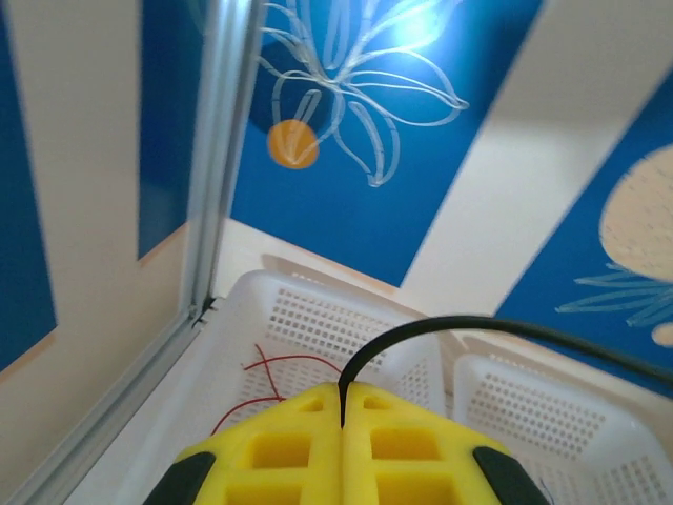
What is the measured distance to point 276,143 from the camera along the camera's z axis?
491mm

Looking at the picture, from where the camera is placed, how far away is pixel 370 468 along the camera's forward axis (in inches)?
2.40

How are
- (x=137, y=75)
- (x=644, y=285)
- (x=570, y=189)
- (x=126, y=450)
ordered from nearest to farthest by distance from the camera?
1. (x=137, y=75)
2. (x=126, y=450)
3. (x=570, y=189)
4. (x=644, y=285)

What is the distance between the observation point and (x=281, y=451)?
0.242ft

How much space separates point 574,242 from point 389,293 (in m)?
0.229

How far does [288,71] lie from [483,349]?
433 millimetres

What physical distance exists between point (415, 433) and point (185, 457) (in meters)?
0.038

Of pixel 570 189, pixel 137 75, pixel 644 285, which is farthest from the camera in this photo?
pixel 644 285

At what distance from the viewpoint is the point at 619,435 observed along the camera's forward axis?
0.515 m

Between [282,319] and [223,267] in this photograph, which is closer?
[282,319]

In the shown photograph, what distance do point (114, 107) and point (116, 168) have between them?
5.4 cm

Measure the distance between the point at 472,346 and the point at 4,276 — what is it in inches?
20.40

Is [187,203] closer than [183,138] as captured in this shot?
No

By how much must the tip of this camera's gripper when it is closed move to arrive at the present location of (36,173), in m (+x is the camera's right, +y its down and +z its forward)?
(-0.203, -0.088, 0.181)

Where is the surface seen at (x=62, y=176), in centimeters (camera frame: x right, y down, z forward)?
(-20.0, -5.5, 29.8)

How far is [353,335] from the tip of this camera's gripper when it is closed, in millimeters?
465

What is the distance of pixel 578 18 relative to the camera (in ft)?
1.177

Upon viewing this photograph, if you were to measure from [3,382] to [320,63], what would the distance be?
0.401 m

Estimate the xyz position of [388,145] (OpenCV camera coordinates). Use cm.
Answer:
(5.7, -11.8, 45.8)

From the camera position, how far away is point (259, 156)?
50.5cm

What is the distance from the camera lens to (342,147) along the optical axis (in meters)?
0.473

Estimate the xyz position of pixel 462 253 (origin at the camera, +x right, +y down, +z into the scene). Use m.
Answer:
(0.152, 0.001, 0.502)

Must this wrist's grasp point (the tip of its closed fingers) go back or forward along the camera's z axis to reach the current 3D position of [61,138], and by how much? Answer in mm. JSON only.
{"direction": "forward", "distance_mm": 190}

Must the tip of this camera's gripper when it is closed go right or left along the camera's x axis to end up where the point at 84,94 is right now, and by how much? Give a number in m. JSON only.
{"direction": "left", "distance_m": 0.180}

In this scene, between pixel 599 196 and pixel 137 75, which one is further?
pixel 599 196

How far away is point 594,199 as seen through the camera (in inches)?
16.99

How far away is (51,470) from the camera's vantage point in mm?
394
